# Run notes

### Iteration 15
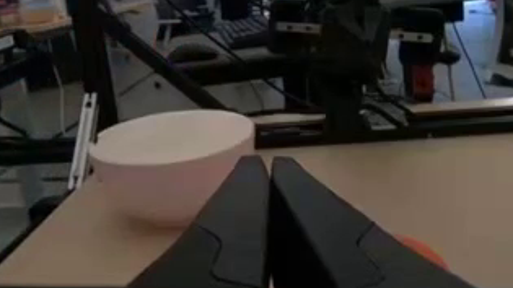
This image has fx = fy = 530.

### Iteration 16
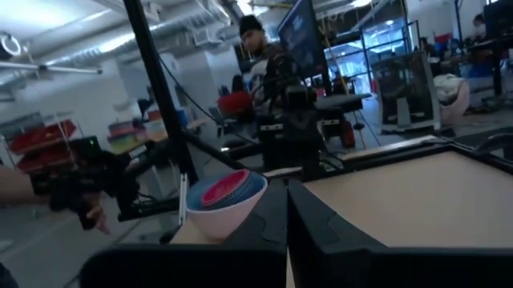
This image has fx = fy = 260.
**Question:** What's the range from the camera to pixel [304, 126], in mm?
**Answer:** Roughly 582 mm.

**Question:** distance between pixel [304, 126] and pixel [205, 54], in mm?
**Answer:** Roughly 4248 mm.

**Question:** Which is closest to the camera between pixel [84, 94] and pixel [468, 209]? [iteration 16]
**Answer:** Pixel [468, 209].

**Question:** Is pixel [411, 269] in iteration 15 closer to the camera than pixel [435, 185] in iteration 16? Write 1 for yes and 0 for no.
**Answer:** 1

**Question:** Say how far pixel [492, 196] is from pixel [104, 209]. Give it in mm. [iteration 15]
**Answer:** Roughly 414 mm.

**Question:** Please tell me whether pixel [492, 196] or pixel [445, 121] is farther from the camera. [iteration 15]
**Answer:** Pixel [445, 121].

